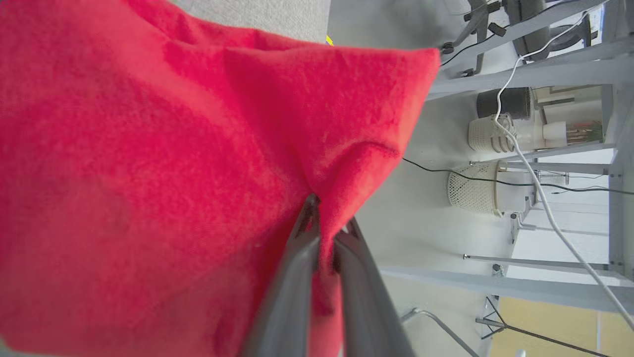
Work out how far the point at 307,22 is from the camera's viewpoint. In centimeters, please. Around 22.8 centimeters.
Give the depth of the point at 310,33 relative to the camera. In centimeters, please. Depth: 22.9 centimeters.
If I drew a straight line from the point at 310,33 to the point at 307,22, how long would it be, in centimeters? Somewhere around 1.1 centimeters.
